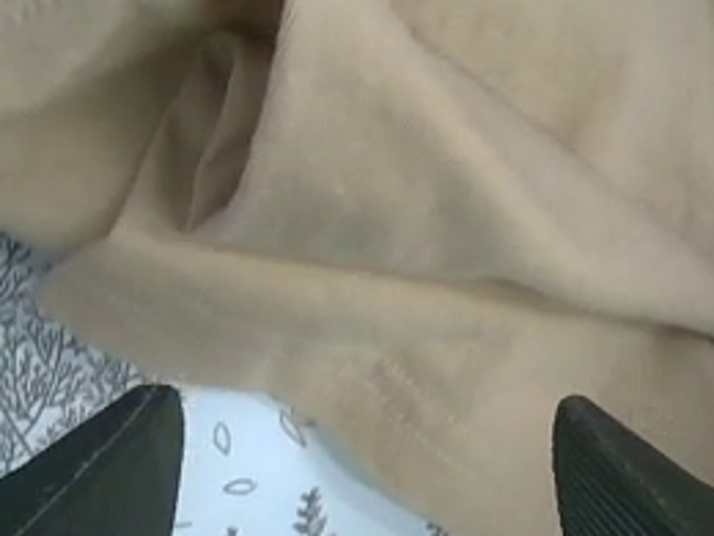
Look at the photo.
(1) Between pixel <583, 474> and pixel <83, 213>, which is nearer the lens?
Solution: pixel <583, 474>
(2) How far away does pixel <284, 391> sit from the point where this was shot? Give it in centimeters. Number only.
Solution: 22.3
(3) is the camera less than 10 centimetres away from pixel <476, 509>
Return a boolean.
Solution: false
(4) Does the gap between the lens and pixel <157, 454> exceed 8.7 centimetres? Return a boolean.
Solution: true
(5) How far from the camera would you say pixel <9, 251> is? Give it in centimeters. Number only.
Solution: 19.5
(6) Would you say pixel <350, 350> lies more than 37 centimetres from where the camera is? Return a boolean.
Solution: false
